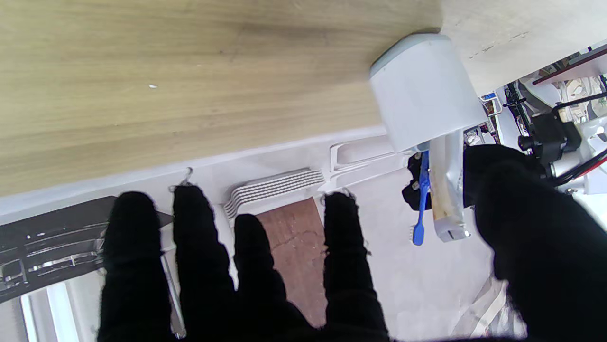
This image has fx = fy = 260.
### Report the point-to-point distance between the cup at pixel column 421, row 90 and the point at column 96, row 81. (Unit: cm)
29.2

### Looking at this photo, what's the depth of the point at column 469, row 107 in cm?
26.7

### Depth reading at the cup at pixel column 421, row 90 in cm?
27.4

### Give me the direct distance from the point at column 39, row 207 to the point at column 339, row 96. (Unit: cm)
50.7

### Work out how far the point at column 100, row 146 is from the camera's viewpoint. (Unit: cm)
29.1

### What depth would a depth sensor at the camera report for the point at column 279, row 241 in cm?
57.1

